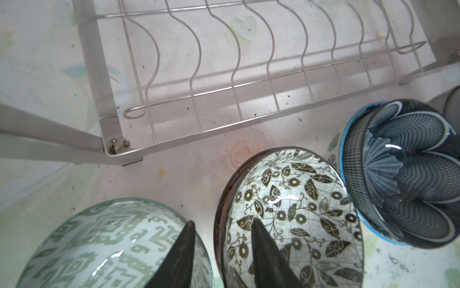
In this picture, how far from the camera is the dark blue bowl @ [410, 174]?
17.0 centimetres
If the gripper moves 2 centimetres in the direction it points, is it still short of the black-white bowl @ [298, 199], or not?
yes
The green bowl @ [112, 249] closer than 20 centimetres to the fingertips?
yes
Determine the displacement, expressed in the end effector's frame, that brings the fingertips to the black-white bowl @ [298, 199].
right: 7.1 centimetres, down: 2.8 centimetres, forward: 4.9 centimetres
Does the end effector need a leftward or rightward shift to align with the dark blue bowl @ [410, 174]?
right
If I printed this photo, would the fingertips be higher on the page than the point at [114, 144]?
no
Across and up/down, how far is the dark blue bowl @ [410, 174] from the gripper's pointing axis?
right: 19.9 centimetres, down: 2.0 centimetres
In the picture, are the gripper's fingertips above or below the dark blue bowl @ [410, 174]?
below
